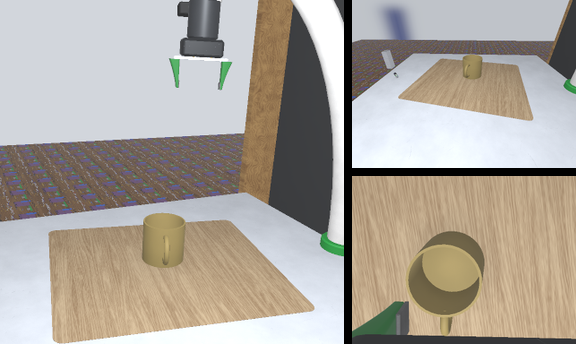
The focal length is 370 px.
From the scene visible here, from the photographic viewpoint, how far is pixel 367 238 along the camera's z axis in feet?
1.614

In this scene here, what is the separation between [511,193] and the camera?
46.1 cm

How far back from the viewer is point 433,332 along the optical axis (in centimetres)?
51.8

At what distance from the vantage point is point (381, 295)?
0.510 m

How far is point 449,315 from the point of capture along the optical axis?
42.2 centimetres

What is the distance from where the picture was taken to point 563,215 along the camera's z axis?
1.515ft

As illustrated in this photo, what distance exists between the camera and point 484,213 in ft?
1.542

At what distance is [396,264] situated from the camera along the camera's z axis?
49.7 cm

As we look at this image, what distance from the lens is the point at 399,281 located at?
0.503 meters
